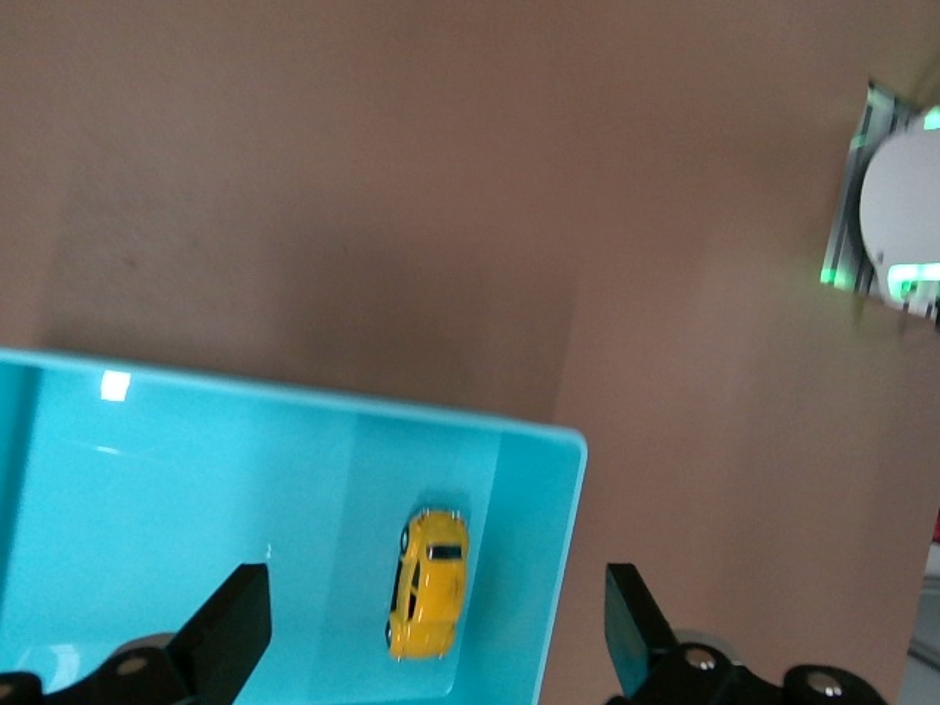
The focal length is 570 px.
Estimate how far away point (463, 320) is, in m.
0.41
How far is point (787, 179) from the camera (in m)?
0.51
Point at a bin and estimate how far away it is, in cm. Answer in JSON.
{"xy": [178, 485], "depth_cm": 34.7}
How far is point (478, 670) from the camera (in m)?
0.41
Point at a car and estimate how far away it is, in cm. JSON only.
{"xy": [428, 583], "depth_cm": 38.2}
